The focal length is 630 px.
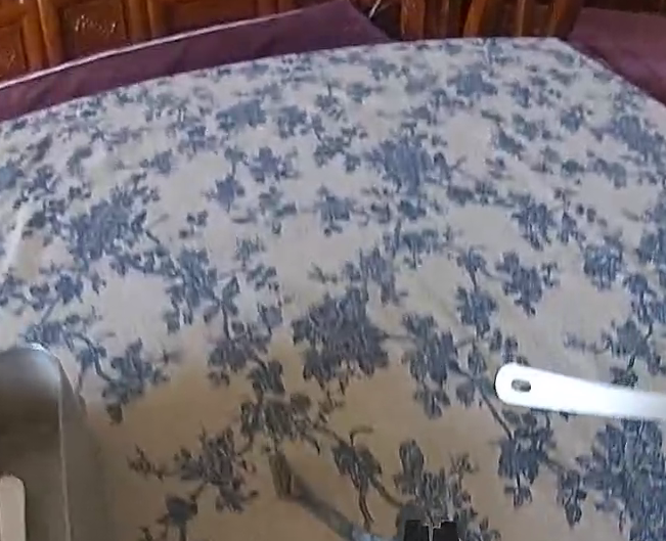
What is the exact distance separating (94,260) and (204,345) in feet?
0.407

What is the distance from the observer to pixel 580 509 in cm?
24.3

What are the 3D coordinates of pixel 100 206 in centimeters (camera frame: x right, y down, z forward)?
(-18.0, -5.4, 46.4)

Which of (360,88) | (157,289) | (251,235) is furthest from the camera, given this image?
(360,88)

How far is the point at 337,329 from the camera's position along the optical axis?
340 mm

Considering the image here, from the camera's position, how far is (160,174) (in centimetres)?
49.3

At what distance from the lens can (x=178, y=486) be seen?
26.7 centimetres

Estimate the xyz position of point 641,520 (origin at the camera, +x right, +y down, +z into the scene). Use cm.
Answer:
(13.4, 10.7, 23.5)

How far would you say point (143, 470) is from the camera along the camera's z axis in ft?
0.898

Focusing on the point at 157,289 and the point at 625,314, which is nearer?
the point at 625,314

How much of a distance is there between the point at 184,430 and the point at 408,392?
4.39 inches

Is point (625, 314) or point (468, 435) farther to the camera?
point (625, 314)

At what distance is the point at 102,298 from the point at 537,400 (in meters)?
0.266

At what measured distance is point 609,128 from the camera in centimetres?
54.5

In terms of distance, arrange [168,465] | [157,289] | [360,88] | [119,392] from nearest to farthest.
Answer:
1. [168,465]
2. [119,392]
3. [157,289]
4. [360,88]

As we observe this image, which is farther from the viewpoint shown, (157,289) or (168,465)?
(157,289)

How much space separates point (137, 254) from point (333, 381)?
0.170 metres

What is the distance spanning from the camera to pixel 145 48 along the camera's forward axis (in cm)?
114.2

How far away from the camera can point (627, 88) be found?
0.637 metres

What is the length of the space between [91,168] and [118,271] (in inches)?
6.70

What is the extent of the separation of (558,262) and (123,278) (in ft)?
0.903

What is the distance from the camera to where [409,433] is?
0.927ft

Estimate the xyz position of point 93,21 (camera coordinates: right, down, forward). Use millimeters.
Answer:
(-503, -525, 1169)
